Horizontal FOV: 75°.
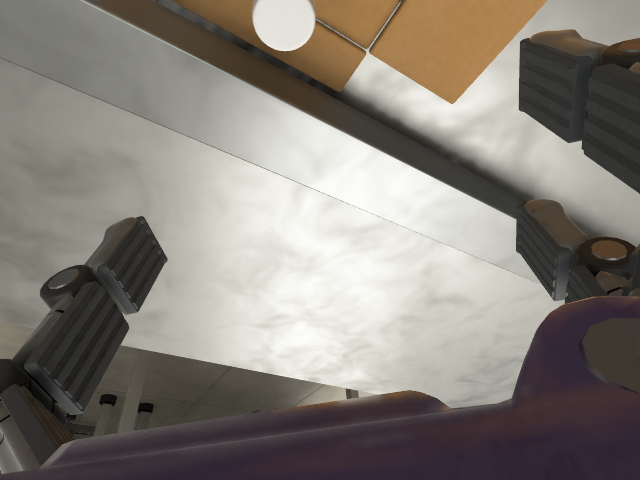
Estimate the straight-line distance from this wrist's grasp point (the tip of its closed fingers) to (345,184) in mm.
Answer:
138

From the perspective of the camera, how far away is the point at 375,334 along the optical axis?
0.512 metres

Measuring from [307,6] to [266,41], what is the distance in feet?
0.061

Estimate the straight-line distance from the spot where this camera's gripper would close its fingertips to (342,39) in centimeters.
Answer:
13.9

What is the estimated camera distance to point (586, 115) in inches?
3.94

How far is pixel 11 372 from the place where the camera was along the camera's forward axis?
0.309 ft

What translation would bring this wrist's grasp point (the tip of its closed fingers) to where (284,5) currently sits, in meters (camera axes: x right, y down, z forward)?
(-0.014, -0.065, -0.006)

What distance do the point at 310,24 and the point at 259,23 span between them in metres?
0.018

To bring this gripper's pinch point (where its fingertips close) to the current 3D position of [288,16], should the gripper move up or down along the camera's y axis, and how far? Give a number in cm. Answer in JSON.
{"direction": "up", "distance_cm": 6.2}

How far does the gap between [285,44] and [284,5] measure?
0.51 inches

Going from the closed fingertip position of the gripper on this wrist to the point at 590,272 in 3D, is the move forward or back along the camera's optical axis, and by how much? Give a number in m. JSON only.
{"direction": "back", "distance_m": 0.033}

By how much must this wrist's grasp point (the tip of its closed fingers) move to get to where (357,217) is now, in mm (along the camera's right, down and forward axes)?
(30, -5, 210)

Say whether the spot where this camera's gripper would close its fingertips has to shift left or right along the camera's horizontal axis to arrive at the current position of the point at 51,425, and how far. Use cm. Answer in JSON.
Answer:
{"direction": "left", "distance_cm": 5.5}

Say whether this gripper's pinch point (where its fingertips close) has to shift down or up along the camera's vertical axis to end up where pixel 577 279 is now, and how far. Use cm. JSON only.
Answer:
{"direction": "down", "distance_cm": 2.5}

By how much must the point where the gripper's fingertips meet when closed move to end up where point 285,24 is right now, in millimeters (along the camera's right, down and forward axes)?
(-14, -61, -2)

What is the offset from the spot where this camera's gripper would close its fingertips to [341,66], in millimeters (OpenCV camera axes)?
(11, -91, 106)

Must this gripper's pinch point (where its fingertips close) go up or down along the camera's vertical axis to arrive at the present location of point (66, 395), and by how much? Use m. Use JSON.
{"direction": "down", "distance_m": 0.052}

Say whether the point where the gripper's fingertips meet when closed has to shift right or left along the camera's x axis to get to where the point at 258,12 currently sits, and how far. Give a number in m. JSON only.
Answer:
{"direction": "left", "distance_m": 0.023}

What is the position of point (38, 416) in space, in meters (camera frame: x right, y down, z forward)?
(-0.056, 0.035, 0.083)

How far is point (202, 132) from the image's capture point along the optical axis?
0.245 metres
